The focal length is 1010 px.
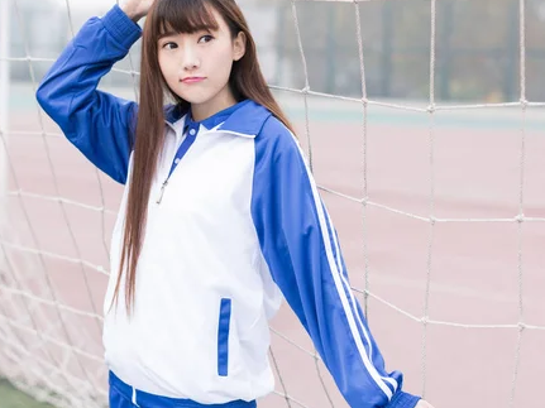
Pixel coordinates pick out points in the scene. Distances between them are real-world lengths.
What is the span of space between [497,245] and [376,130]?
8738 millimetres

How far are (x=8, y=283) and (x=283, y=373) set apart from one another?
122cm

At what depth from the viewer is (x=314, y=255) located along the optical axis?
1263 millimetres

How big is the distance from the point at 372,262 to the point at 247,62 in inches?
154

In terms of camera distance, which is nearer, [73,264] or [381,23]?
[73,264]

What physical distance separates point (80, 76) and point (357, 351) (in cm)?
60

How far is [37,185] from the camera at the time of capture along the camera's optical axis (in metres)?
8.32

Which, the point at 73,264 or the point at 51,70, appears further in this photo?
the point at 73,264

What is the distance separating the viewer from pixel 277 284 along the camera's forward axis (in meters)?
1.36

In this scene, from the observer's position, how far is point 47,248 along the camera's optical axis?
16.5ft

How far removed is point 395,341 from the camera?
3.49 m

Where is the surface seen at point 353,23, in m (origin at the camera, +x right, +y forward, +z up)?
(1.33, 16.62, 2.97)

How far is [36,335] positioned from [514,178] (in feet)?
24.2

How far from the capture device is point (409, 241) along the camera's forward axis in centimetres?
587

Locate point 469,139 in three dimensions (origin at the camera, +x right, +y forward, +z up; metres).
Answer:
(2.58, 13.30, 0.84)

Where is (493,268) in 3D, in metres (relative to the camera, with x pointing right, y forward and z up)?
(1.12, 5.14, -0.33)

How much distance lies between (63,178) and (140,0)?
7261 millimetres

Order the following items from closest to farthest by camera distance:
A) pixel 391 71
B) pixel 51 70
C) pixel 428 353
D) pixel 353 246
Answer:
1. pixel 51 70
2. pixel 428 353
3. pixel 353 246
4. pixel 391 71

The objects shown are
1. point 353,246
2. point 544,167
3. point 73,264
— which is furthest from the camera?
point 544,167

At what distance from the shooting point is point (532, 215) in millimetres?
7316

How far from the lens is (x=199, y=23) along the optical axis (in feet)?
4.38

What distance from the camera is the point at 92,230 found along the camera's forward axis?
5495 millimetres

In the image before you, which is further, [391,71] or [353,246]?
[391,71]
